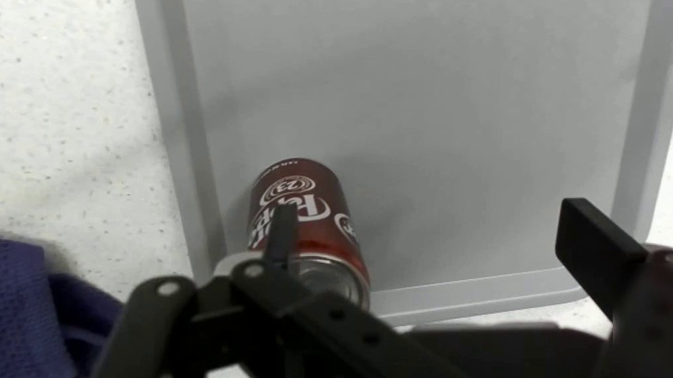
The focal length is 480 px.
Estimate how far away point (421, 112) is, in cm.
29.1
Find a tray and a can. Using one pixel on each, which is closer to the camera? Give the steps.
Tray: at (426, 66), depth ≈ 28.0 cm
Can: at (334, 231), depth ≈ 21.7 cm
Depths: 21.7 < 28.0
Closer to the camera: can
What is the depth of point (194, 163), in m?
0.272
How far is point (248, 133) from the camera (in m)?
0.282
